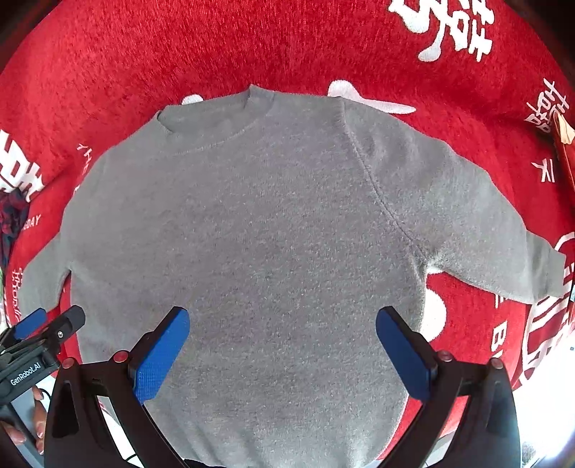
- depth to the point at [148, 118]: 9 inches
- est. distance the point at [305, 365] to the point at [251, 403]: 2 inches
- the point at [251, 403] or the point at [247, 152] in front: the point at [251, 403]
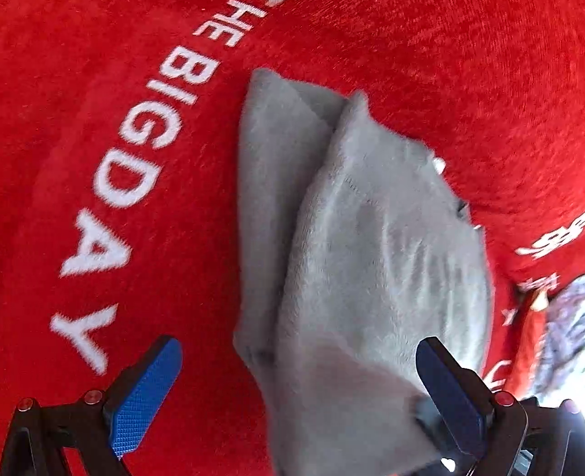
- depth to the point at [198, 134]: 6 inches
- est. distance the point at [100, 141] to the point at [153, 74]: 2 inches
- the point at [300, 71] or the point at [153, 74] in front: the point at [153, 74]
